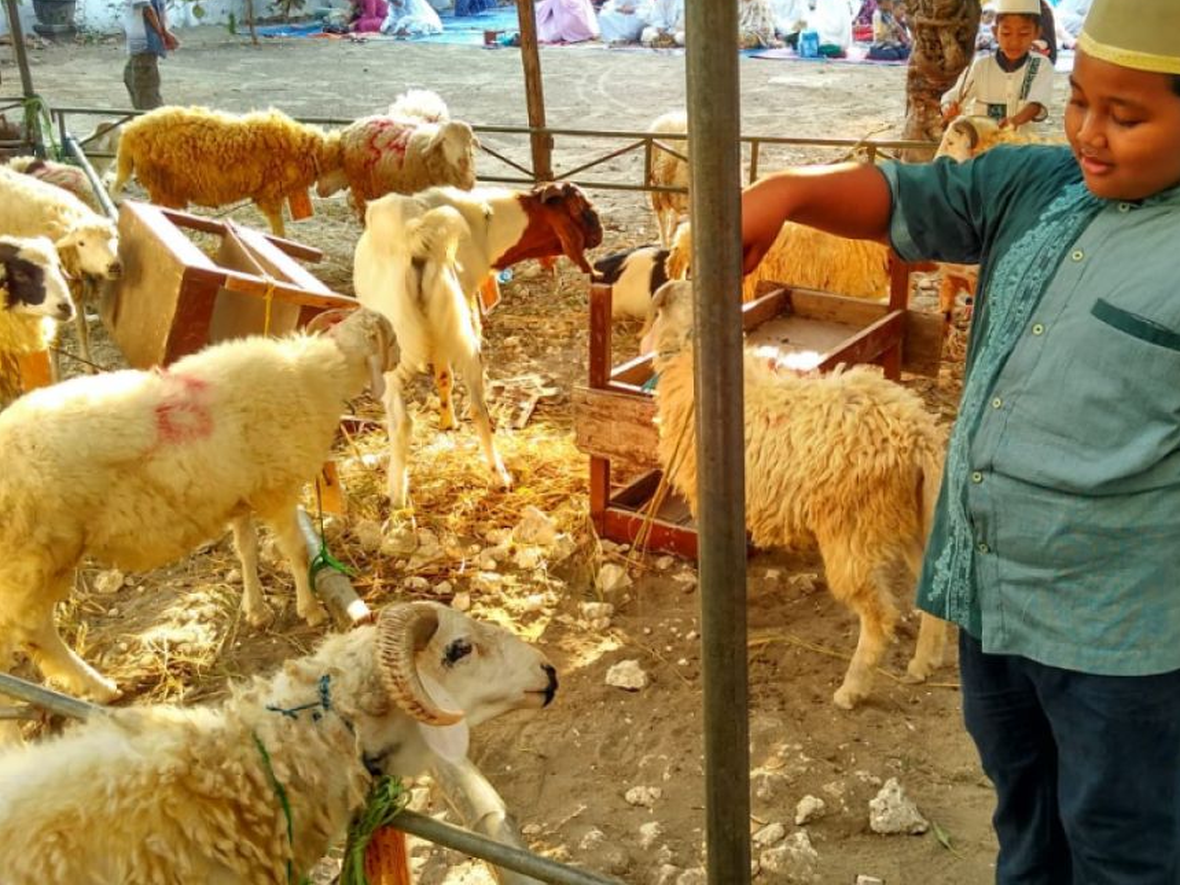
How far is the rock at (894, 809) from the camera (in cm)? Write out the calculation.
Endpoints: (868, 821), (928, 822)
Actual size ≈ 17.9 cm
Size in the image = √((928 − 868)² + (822 − 821)²) = 60 px
Focal length ≈ 1110 px
Depth = focal length × actual size ÷ size in the image = 1110 × 17.9 ÷ 60 = 331.1 cm
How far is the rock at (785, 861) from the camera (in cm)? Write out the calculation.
Endpoints: (758, 859), (819, 859)
Actual size ≈ 17.5 cm
Size in the image = 819 − 758 = 61 px
Depth = focal length × actual size ÷ size in the image = 1110 × 17.5 ÷ 61 = 318.4 cm
